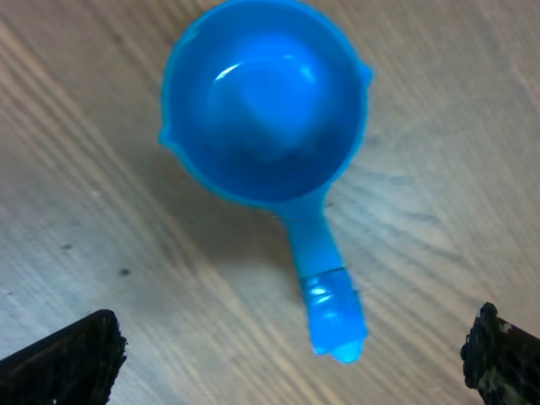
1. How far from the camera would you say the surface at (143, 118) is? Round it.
0.20 meters
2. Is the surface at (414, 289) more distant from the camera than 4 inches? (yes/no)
yes
